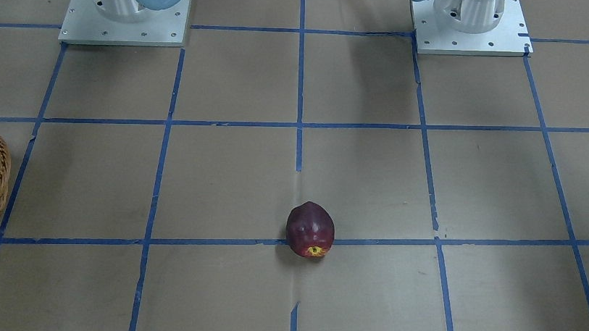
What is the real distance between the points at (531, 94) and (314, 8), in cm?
50.4
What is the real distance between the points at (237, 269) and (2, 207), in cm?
40.7
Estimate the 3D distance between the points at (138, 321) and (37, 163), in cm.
36.1
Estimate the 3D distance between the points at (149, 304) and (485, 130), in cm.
67.8
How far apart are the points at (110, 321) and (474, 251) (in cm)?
59.5
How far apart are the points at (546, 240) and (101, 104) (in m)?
0.861
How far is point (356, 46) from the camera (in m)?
1.084
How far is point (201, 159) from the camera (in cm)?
92.4
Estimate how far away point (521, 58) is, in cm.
108.4
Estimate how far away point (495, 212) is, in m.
0.899
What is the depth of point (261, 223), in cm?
86.6
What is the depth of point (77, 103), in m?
0.975
